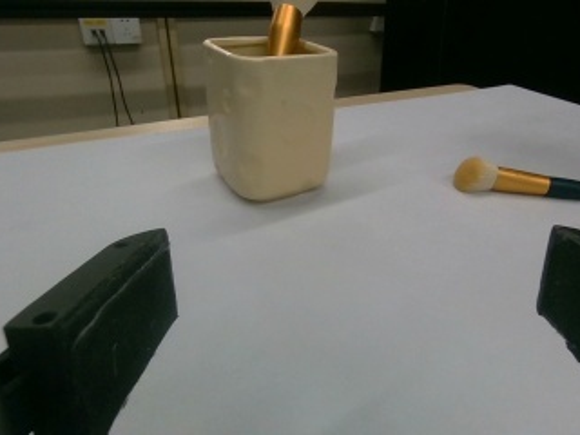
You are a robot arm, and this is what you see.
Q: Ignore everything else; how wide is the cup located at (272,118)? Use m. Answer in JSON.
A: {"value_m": 0.095}
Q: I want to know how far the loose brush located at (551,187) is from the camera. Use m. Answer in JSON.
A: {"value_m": 0.335}
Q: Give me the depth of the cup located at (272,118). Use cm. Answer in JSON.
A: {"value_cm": 27.1}
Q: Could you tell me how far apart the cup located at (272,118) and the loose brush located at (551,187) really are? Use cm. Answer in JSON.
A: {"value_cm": 24.4}
